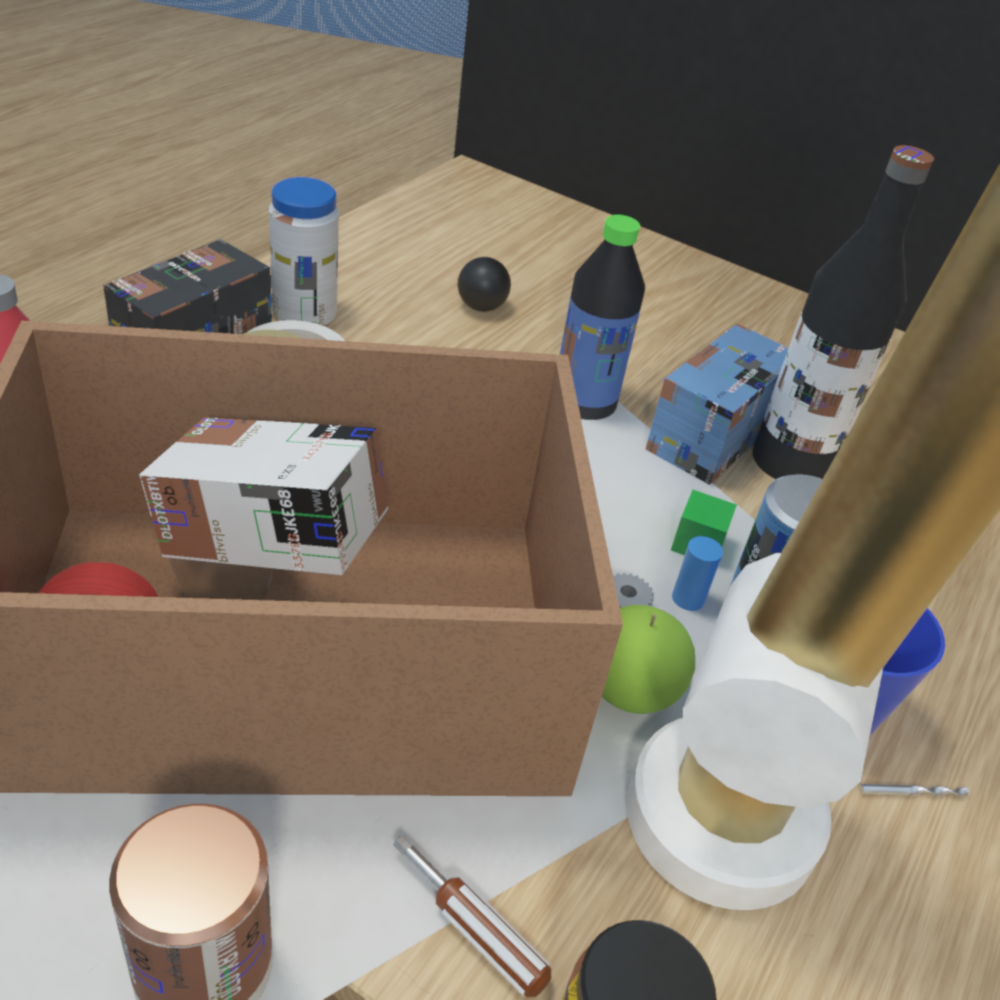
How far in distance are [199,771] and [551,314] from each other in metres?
0.66

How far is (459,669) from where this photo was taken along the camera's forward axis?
1.950 feet

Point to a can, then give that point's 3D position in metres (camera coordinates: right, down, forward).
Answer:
[194,906], at (-0.143, 0.190, 0.494)

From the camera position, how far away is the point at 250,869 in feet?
1.67

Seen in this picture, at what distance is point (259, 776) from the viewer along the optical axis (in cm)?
65.1

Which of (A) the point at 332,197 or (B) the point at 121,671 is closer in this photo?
(B) the point at 121,671

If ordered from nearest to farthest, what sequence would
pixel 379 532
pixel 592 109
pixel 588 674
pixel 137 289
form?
pixel 588 674 → pixel 379 532 → pixel 137 289 → pixel 592 109

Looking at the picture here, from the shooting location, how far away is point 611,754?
2.359 ft

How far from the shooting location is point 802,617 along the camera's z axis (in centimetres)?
52.0

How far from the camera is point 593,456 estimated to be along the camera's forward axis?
96.0 centimetres

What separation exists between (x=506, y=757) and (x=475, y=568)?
207mm

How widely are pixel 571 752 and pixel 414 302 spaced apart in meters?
0.60

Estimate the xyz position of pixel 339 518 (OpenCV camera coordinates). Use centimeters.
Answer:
(-9.8, 1.1, 64.3)

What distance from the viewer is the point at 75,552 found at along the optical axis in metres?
0.79

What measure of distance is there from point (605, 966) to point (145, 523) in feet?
1.64

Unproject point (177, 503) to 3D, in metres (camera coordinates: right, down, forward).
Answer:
(-0.202, 0.002, 0.660)

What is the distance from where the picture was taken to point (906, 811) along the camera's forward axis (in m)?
0.71

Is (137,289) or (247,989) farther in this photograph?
(137,289)
